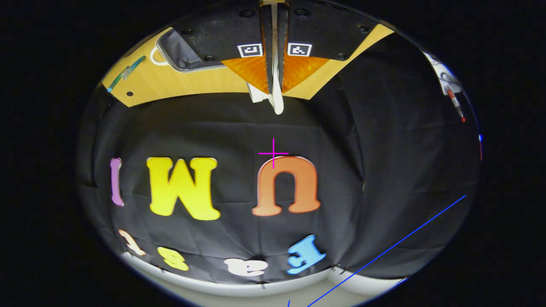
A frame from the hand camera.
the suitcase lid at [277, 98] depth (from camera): 5 inches
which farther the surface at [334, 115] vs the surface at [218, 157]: the surface at [334, 115]
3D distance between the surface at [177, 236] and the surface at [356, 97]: 48 inches
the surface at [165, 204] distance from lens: 16 inches
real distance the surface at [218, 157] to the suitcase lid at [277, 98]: 17 inches
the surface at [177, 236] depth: 16 inches
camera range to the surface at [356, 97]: 24 inches
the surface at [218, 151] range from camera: 20 inches
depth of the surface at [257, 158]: 22 inches
